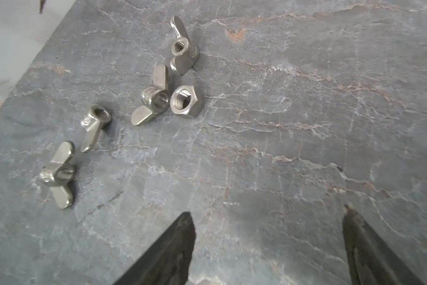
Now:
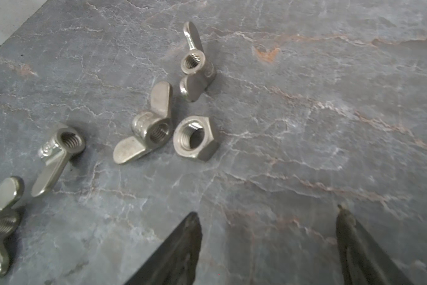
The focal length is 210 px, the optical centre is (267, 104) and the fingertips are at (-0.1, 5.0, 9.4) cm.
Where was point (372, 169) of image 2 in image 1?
[306, 108]
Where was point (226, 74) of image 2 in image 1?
[207, 53]
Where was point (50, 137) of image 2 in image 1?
[86, 113]
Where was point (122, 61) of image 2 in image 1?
[130, 53]
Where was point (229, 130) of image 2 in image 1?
[210, 94]
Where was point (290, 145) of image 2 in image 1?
[252, 99]
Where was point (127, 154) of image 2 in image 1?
[141, 118]
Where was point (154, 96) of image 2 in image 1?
[155, 75]
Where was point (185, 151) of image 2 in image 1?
[178, 110]
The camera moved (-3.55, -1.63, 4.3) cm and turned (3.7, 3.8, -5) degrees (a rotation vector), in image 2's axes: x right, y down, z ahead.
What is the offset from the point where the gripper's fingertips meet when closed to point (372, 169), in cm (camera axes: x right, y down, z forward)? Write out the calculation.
Match in image 1: (306, 108)
Lens distortion: small
Corrected for the turn = (306, 108) rotated by (-3.7, -3.8, 5) degrees = (291, 124)
Disparity in x = 291 − 372 = -81 px
Pixels from centre = 291 − 267 = 24 px
Depth = (focal length × move right − pixels from centre × move ahead) ÷ disparity = (210 × (-3.55) − 24 × 4.3) ÷ (-81) = (-745.5 − 103.2) ÷ (-81) = -848.7 ÷ (-81) = 10.5 cm
Right of the camera ≈ 5.2 cm
Down from the camera ≈ 3.0 cm
Offset = (right, down, depth) − fingertips = (5.2, 3.0, 10.5) − (-0.1, 5.0, 9.4) = (5.3, -2.0, 1.1) cm
Between the fingers? no
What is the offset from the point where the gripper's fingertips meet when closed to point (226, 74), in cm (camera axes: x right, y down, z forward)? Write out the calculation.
Match in image 1: (207, 53)
Lens distortion: small
Corrected for the turn = (207, 53) rotated by (-3.7, -3.8, 5) degrees = (197, 61)
Disparity in x = 197 − 226 = -29 px
Pixels from centre = 197 − 267 = -70 px
Depth = (focal length × move right − pixels from centre × move ahead) ÷ disparity = (210 × (-3.55) − (-70) × 4.3) ÷ (-29) = (-745.5 − (-301)) ÷ (-29) = -444.5 ÷ (-29) = 15.3 cm
Right of the camera = (x − centre x) × depth ÷ focal length = (226 − 267) × 15.3 ÷ 210 = -3.0 cm
Down from the camera = (y − centre y) × depth ÷ focal length = (74 − 104) × 15.3 ÷ 210 = -2.2 cm
Offset = (right, down, depth) − fingertips = (-3.0, -2.2, 15.3) − (-0.1, 5.0, 9.4) = (-2.9, -7.2, 5.9) cm
Between the fingers? no
